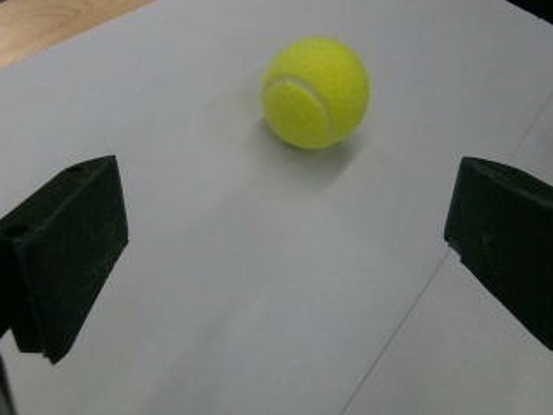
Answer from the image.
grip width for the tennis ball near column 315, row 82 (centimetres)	6.3
